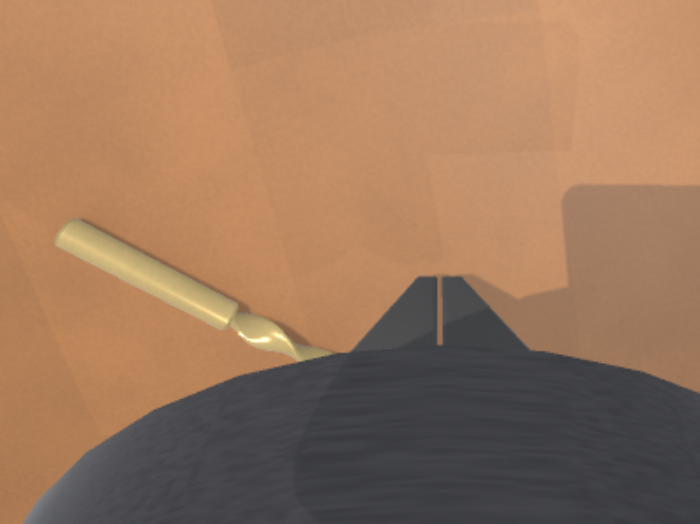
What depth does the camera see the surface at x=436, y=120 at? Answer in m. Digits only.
0.102
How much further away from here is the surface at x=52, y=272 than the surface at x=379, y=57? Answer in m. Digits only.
0.028
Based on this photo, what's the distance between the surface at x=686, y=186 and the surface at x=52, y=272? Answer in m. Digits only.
0.118
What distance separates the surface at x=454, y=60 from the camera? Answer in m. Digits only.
0.096
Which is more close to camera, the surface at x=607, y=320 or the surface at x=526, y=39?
surface at x=526, y=39
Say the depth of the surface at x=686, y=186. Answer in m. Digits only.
0.103
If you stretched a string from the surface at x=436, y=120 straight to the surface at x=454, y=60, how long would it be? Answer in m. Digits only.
0.011
